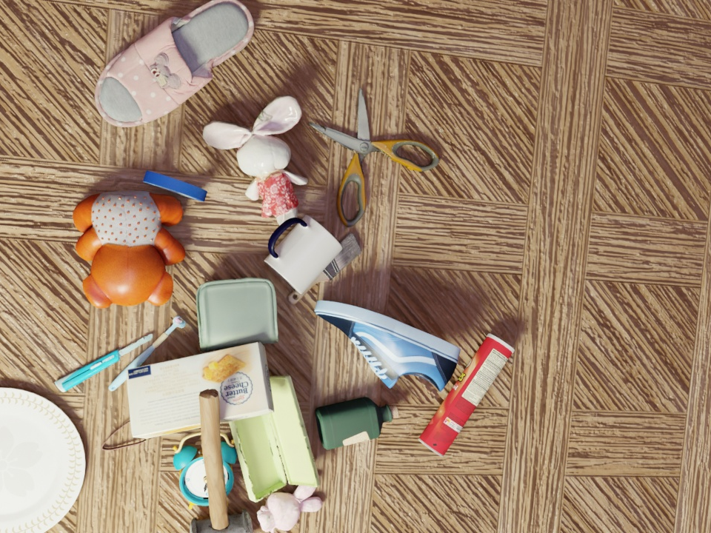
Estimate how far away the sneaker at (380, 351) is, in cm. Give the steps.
Opposite edges: (314, 312), (454, 371)
True size across the view ≈ 23.8 cm
Size in pixels = √((454 − 314)² + (371 − 312)²) = 152 px
Focal length ≈ 680 px
Depth = focal length × true size ÷ size in pixels = 680 × 23.8 ÷ 152 = 106.5 cm
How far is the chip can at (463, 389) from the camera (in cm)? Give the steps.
Opposite edges: (502, 340), (429, 449)
True size across the view ≈ 22.1 cm
Size in pixels = √((502 − 429)² + (449 − 340)²) = 131 px
Depth = focal length × true size ÷ size in pixels = 680 × 22.1 ÷ 131 = 114.7 cm
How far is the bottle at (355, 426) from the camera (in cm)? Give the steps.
Opposite edges: (317, 429), (396, 412)
True size across the view ≈ 13.0 cm
Size in pixels = √((396 − 317)² + (429 − 412)²) = 81 px
Depth = focal length × true size ÷ size in pixels = 680 × 13.0 ÷ 81 = 109.1 cm
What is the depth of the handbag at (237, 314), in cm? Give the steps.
Opposite edges: (197, 313), (277, 313)
True size across the view ≈ 12.4 cm
Size in pixels = 277 − 197 = 80 px
Depth = focal length × true size ÷ size in pixels = 680 × 12.4 ÷ 80 = 105.4 cm
